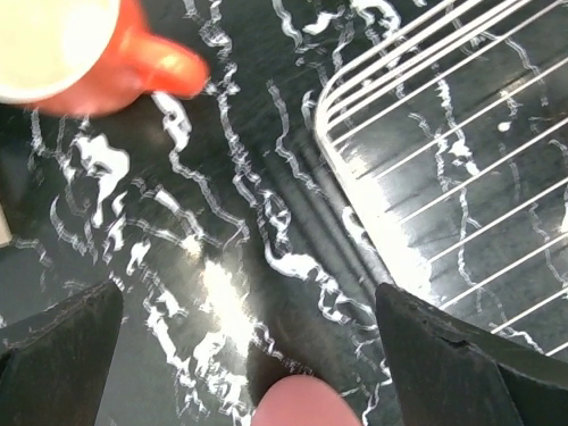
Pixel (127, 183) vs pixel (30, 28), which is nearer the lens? pixel (30, 28)
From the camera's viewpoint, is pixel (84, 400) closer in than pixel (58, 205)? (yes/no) yes
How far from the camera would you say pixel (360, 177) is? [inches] 11.3 inches
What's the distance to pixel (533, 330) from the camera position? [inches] 11.7 inches
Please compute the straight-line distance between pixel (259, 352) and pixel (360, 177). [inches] 5.2 inches
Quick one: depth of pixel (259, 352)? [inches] 11.5 inches
